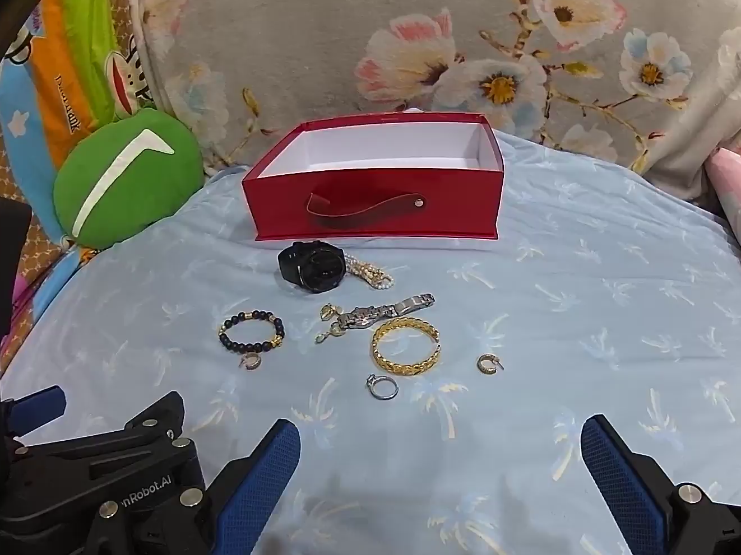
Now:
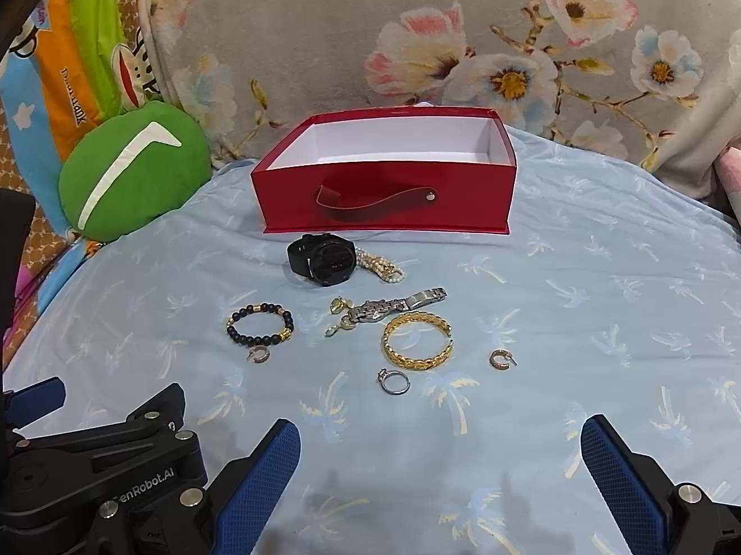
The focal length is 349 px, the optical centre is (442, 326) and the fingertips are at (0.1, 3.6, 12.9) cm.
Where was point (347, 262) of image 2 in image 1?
[337, 269]
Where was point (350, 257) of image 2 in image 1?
[339, 264]
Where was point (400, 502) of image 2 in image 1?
[392, 506]
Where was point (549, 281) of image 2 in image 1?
[538, 286]
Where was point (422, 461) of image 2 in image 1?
[413, 466]
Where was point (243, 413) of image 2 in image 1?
[236, 419]
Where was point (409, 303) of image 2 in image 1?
[398, 309]
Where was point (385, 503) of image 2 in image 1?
[378, 507]
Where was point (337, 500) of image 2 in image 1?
[327, 505]
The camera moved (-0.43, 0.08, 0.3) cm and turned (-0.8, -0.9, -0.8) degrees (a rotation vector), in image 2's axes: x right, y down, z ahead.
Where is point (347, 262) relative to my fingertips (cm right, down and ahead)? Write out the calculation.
Match in image 1: (337, 269)
Lens distortion: small
With the camera's turn undone = (337, 269) rotated by (0.8, 0.9, 0.8) degrees = (344, 263)
Parallax in x = 344 - 347 = -3 px, too small to triangulate
Depth by eye ≈ 32.9 cm
Right of the camera ≈ -9.3 cm
Down from the camera ≈ -6.3 cm
From the fingertips = (right, down, depth) - fingertips = (-9.3, -6.3, 32.9) - (0.1, 3.6, 12.9) = (-9.4, -9.9, 20.0) cm
Is that point where the fingertips would close? no
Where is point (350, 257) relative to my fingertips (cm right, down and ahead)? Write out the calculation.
Match in image 1: (339, 264)
Lens distortion: small
With the camera's turn undone = (339, 264) rotated by (0.8, 0.9, 0.8) degrees = (346, 258)
Parallax in x = 346 - 350 = -4 px, too small to triangulate
Depth by eye ≈ 32.8 cm
Right of the camera ≈ -9.0 cm
Down from the camera ≈ -6.8 cm
From the fingertips = (right, down, depth) - fingertips = (-9.0, -6.8, 32.8) - (0.1, 3.6, 12.9) = (-9.1, -10.4, 19.9) cm
Is that point where the fingertips would close? no
